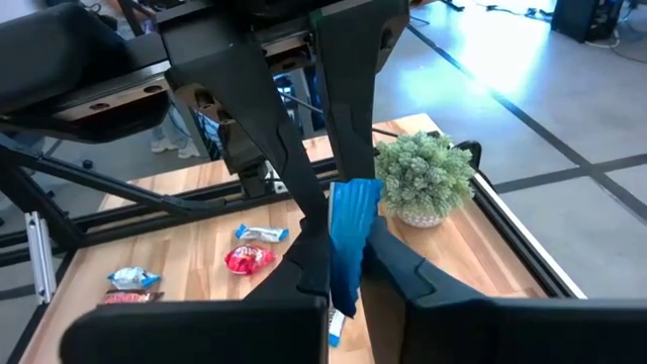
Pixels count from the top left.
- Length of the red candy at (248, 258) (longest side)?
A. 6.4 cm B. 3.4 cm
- A
